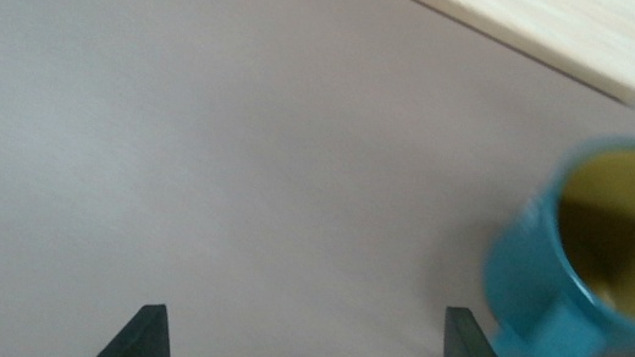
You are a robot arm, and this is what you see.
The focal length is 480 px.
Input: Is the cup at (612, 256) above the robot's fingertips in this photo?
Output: Yes
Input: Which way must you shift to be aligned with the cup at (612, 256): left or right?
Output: Right
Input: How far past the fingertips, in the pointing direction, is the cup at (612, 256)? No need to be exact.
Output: 92 millimetres
